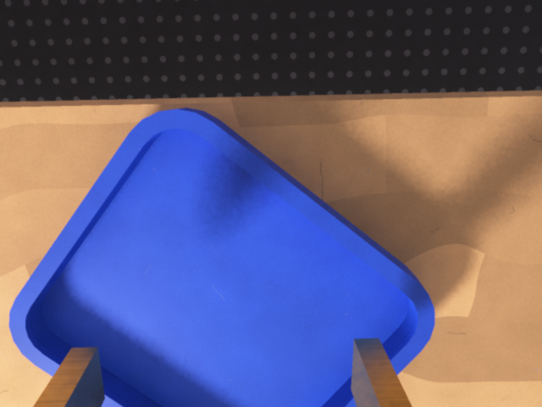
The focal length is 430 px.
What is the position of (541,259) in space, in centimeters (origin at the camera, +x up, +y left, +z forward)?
(-2.3, -11.2, 18.0)

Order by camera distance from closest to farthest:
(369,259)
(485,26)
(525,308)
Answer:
1. (369,259)
2. (525,308)
3. (485,26)

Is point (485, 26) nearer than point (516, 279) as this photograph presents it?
No

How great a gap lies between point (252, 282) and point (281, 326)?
0.077 ft

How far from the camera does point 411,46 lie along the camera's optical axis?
30.44 inches

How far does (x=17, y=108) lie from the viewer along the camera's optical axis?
0.172m

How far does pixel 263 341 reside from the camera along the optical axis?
0.624 ft

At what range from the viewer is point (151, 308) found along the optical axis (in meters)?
0.188

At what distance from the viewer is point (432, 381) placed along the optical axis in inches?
7.71

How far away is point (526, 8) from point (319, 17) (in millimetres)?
358

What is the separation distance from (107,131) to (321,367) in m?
0.135

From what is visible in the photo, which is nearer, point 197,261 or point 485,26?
point 197,261

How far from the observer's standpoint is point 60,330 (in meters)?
0.192

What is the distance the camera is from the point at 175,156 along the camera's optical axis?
171 millimetres

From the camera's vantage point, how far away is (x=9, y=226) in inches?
7.24

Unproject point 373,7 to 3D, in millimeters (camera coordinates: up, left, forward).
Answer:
(344, -180, 759)

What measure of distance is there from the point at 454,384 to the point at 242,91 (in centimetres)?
68.5

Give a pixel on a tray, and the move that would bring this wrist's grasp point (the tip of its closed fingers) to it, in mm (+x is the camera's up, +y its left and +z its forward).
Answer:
(214, 280), offset (26, 9, 28)
